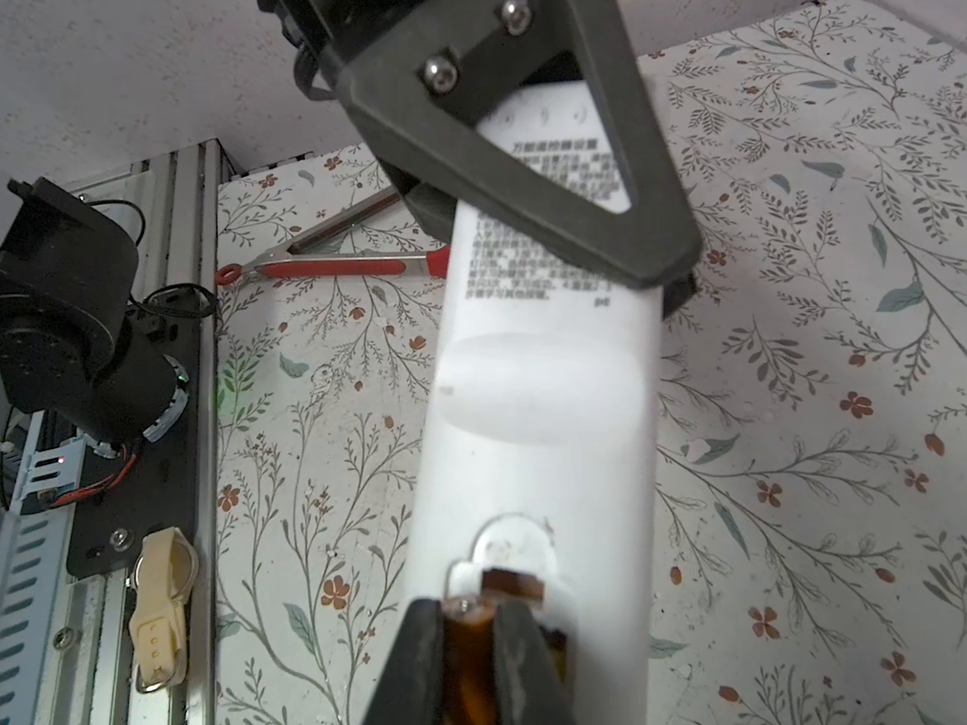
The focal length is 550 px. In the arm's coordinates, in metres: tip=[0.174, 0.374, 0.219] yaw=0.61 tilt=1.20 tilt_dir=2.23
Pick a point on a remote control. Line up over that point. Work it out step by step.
Remote control: pixel (540, 393)
Spot straight below the gripper: (464, 630)
Offset right in the image ≈ 0.017 m
Offset up in the image ≈ 0.037 m
Image right, in the arm's axes = (cos(yaw), sin(yaw)) = (cos(0.61), sin(0.61)) = (0.820, 0.573)
Image up, in the arm's axes = (-sin(yaw), cos(yaw)) = (-0.573, 0.820)
Move = offset right * image right + offset up * image up = 0.017 * (0.820, 0.573) + 0.037 * (-0.573, 0.820) = (-0.007, 0.040) m
New position = tip + move = (0.174, 0.374) + (-0.007, 0.040) = (0.167, 0.414) m
Length of the move = sqrt((-0.007)^2 + 0.040^2) = 0.041 m
Lined up to begin with (within 0.02 m)? 0.041 >= 0.02, so no
